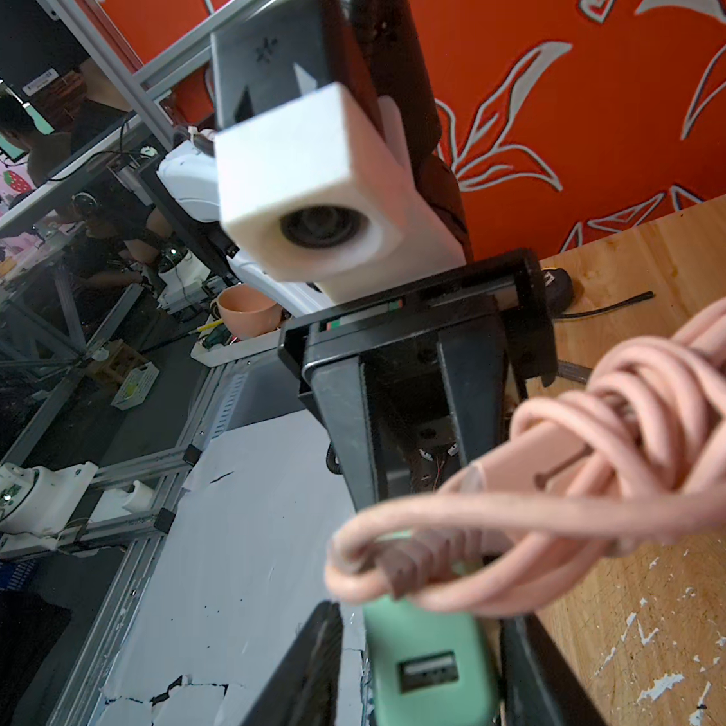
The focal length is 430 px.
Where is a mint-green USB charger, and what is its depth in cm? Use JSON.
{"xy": [436, 681], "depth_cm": 8.2}
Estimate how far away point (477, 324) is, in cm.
14.2
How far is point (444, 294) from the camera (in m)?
0.155
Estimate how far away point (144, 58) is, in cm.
54.3
